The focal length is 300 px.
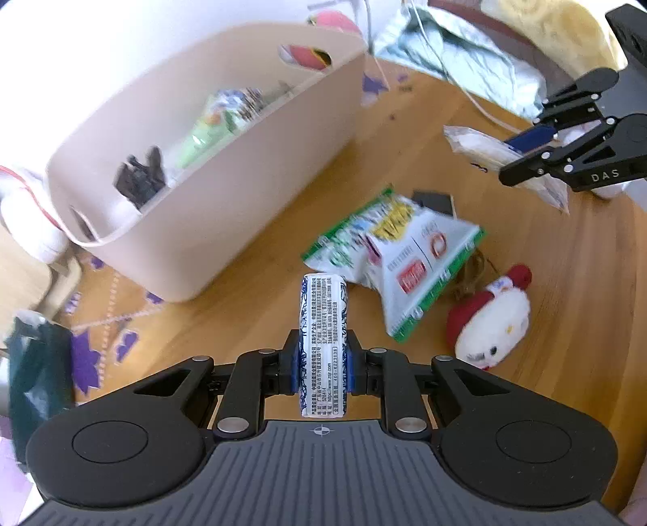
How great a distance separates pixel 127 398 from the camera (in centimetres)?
6.2

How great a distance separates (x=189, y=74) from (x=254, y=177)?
0.218 m

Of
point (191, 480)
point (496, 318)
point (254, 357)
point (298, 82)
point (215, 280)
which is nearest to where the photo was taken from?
point (191, 480)

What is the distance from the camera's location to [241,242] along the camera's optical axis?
234mm

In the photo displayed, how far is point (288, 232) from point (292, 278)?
0.045m

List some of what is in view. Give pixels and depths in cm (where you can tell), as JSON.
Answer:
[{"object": "red-and-white plush", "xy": [491, 319], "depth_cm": 18.1}, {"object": "blue-and-white tissue pack", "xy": [322, 324], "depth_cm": 11.7}, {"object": "green-and-white snack bag", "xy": [399, 259]}]

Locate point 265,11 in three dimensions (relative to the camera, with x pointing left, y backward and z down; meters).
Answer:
(0.082, -0.315, -0.367)

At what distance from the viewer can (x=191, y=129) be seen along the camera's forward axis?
0.314 m

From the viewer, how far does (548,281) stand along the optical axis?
0.739 ft

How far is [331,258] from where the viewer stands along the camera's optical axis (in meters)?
0.223

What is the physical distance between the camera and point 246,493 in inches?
1.60

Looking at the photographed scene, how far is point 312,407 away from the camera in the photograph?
0.335 feet

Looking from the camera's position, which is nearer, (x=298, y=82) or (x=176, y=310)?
(x=176, y=310)

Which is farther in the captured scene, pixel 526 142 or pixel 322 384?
pixel 526 142

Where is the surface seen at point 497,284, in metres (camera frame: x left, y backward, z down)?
(-0.134, -0.202, 0.015)

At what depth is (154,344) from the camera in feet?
0.716

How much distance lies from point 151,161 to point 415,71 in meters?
0.413

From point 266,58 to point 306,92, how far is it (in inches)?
7.58
